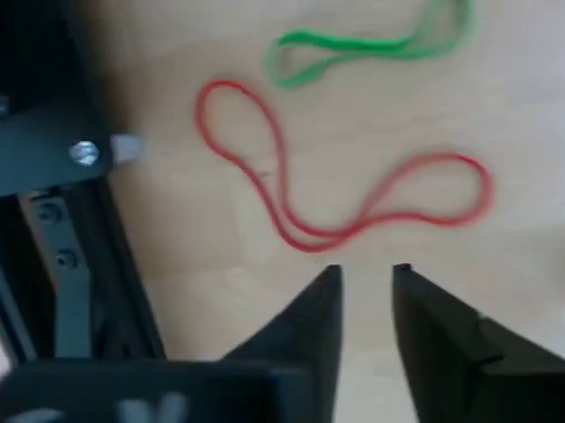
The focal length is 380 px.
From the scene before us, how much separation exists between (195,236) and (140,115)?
5.9 cm

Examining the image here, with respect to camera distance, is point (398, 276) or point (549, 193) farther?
point (549, 193)

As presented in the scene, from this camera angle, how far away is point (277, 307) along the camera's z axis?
0.178 meters

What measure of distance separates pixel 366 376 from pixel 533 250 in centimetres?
9.2

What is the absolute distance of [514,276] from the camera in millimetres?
144

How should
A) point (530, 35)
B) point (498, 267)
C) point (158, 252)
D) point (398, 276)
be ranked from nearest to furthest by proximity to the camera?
1. point (398, 276)
2. point (530, 35)
3. point (498, 267)
4. point (158, 252)

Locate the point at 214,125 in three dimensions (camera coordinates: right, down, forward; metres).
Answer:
(-0.028, -0.037, 0.165)

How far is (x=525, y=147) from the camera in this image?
133 millimetres

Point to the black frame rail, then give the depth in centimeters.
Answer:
[52, 223], 16.6 centimeters

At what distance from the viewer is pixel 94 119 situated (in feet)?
0.498

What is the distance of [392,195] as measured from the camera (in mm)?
151

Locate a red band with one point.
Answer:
(338, 234)

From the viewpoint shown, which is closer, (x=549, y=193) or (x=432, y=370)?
(x=432, y=370)

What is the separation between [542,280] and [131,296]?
0.587 feet

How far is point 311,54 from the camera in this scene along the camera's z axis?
5.80 inches

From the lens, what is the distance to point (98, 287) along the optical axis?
173 millimetres

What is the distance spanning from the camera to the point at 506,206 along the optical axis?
0.139m

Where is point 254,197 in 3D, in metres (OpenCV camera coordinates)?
(-0.012, -0.006, 0.168)

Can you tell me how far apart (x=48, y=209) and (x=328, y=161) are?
4.51 inches
